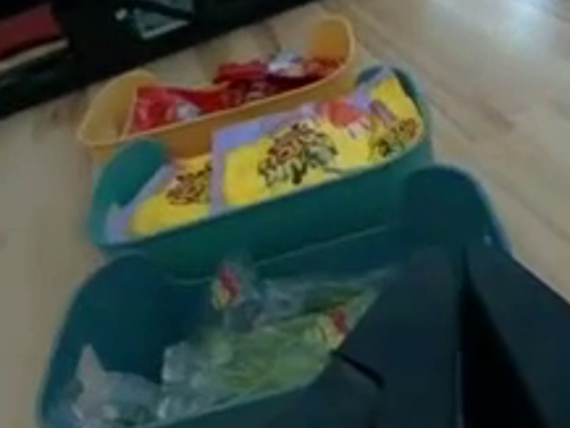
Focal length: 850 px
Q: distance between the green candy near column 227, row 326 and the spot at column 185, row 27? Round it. 47 centimetres
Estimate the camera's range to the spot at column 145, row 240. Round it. 34 centimetres
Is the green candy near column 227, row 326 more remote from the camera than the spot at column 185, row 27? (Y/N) N
